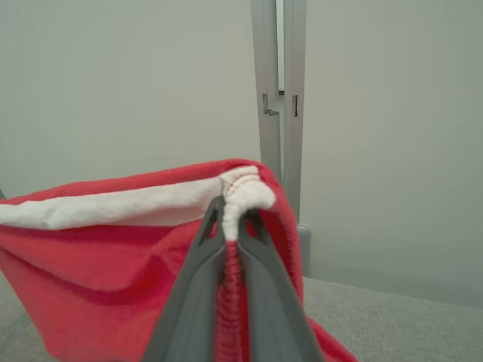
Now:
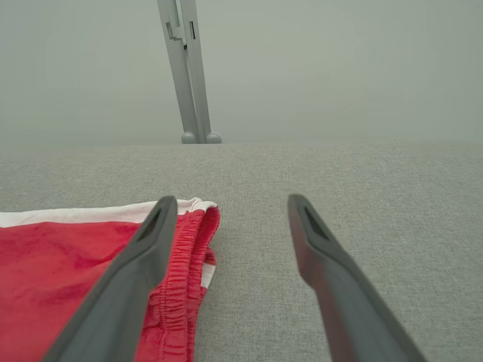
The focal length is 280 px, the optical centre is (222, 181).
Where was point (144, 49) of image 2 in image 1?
[230, 121]
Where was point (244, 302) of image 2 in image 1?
out of view
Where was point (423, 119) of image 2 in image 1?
out of view
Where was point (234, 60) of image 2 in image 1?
[346, 146]
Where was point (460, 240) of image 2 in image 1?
out of view
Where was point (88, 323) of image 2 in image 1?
on the gripper
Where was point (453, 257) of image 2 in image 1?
out of view
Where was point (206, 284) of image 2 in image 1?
out of view
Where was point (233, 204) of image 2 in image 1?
out of view
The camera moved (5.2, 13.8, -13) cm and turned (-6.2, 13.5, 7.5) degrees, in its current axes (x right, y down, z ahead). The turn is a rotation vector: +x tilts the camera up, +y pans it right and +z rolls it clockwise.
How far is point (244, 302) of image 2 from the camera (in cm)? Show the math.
In image 1: out of view, so can't triangulate
Depth ≈ 21.2 cm
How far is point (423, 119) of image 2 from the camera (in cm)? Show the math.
In image 1: out of view, so can't triangulate
Depth ≈ 62.5 cm
